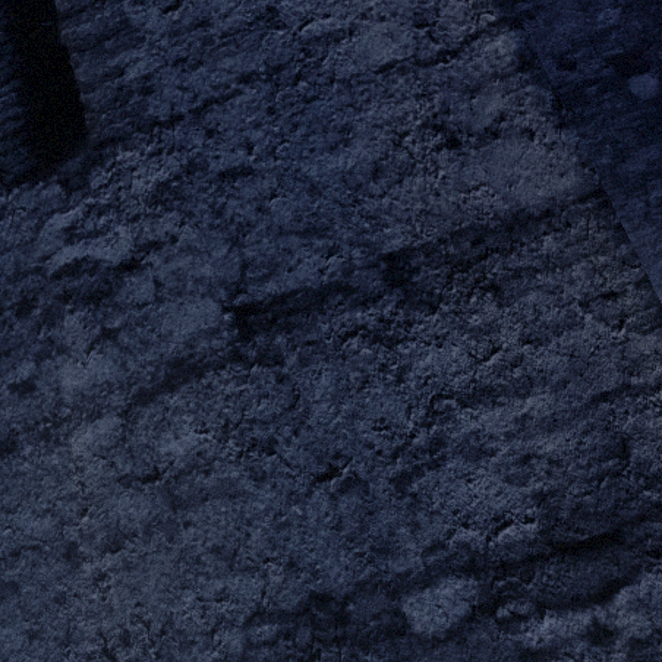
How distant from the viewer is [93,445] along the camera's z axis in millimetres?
1580

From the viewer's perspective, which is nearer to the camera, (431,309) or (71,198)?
(431,309)

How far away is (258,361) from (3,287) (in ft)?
3.28

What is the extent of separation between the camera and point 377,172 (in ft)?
5.08

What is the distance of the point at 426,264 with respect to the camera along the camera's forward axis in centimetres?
148

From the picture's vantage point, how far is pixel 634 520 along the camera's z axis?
4.25ft

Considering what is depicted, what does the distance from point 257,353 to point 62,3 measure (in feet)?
5.27

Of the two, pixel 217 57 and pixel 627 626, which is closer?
pixel 627 626

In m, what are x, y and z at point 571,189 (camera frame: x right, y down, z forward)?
(0.75, -0.44, 1.44)

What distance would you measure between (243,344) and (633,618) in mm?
1360

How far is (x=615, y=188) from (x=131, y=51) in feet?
12.0

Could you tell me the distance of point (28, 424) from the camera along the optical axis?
163cm

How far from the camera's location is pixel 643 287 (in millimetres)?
1370

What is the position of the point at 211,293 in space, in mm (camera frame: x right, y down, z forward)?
(-401, -126, 1584)

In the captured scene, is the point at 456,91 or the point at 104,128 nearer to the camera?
the point at 456,91

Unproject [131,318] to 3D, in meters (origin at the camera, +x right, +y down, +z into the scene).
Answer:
(-0.68, -0.04, 1.62)

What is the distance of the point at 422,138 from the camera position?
154cm

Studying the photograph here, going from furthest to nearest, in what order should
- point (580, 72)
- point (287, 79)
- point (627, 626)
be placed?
point (580, 72), point (287, 79), point (627, 626)

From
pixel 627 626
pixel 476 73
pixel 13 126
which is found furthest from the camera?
pixel 13 126

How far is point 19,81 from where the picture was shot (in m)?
1.82

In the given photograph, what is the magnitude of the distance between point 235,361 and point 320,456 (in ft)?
1.35

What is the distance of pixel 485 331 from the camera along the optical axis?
143 centimetres

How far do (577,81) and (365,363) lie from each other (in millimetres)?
3847
